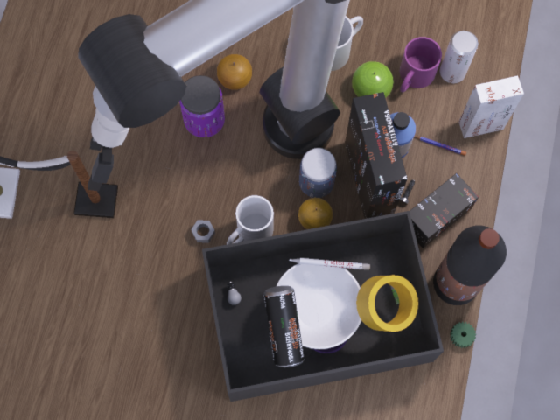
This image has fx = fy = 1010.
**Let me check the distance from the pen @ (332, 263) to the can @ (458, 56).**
approximately 0.47 meters

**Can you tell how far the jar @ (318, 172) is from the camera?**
approximately 1.86 meters

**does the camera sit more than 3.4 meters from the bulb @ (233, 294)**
nope

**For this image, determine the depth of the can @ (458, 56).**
approximately 1.92 meters

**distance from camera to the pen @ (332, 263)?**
approximately 1.82 meters

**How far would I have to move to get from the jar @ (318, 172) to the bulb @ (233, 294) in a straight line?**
approximately 0.27 meters

